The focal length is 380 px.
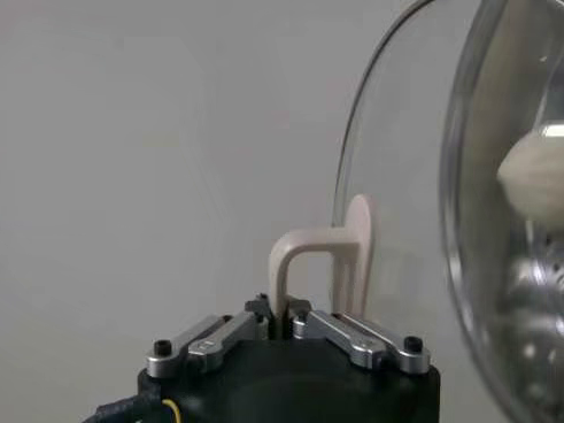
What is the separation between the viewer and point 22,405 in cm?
60.1

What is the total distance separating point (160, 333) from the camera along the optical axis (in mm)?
563

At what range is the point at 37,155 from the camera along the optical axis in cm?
56.2

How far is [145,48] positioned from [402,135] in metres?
0.38

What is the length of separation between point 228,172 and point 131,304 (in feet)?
0.83

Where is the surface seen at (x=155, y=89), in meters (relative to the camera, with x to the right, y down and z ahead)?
(-0.181, -0.174, 0.530)

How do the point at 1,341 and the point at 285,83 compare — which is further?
the point at 1,341

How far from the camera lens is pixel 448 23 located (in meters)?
0.48

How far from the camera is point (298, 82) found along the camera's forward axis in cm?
50.9

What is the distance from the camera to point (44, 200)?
568 millimetres

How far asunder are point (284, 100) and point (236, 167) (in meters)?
0.11

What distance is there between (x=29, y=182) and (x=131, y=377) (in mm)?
348

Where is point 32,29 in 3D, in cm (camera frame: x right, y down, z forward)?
(-37.4, -27.3, 54.0)

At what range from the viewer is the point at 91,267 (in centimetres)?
56.9

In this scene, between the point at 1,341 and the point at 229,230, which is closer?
the point at 229,230

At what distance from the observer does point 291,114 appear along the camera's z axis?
514 mm

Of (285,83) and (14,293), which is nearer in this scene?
(285,83)

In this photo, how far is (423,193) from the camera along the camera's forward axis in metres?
0.51

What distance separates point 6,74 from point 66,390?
51.2 centimetres

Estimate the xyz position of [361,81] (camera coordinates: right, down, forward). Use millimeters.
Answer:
(102, -169, 505)
